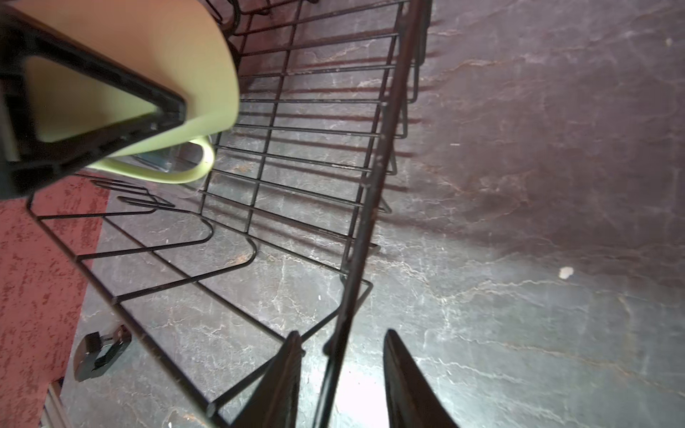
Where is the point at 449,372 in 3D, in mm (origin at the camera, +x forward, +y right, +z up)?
(161, 75, -102)

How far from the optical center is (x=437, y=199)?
0.585ft

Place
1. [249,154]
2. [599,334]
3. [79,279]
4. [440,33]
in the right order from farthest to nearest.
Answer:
[79,279] > [249,154] > [440,33] > [599,334]

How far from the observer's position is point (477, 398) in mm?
152

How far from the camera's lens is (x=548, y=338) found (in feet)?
0.458

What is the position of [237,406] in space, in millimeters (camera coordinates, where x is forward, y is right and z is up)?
(244, -103, -186)

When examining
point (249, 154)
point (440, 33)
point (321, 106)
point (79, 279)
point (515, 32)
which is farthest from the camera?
point (79, 279)

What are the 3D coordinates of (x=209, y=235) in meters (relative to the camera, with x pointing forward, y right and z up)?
(0.295, -0.158, -0.030)

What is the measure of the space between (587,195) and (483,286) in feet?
0.248

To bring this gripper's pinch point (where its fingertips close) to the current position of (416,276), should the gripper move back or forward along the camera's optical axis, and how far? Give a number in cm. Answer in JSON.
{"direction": "forward", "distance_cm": 8.3}

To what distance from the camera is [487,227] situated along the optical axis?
0.528ft

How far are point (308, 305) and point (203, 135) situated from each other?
156 millimetres

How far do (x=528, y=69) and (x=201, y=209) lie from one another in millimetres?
348

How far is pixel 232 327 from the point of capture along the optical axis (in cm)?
26.1

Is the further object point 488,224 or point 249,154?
point 249,154

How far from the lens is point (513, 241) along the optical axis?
6.04 inches

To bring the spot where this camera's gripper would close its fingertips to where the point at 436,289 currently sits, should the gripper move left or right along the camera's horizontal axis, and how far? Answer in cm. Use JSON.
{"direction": "right", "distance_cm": 6.9}

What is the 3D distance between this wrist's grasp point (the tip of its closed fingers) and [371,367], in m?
0.113

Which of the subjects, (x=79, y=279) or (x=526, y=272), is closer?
(x=526, y=272)

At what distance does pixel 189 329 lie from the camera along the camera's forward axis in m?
0.295

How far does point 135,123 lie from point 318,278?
0.530 feet

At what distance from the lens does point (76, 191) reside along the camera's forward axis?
0.470 m

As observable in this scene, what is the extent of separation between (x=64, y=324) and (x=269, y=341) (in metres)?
0.563

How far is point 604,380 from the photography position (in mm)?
127

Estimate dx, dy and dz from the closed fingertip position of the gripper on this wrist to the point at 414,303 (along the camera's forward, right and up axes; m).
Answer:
(0.082, 0.055, -0.014)

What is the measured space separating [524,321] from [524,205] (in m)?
0.066

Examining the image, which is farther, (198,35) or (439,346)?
(439,346)
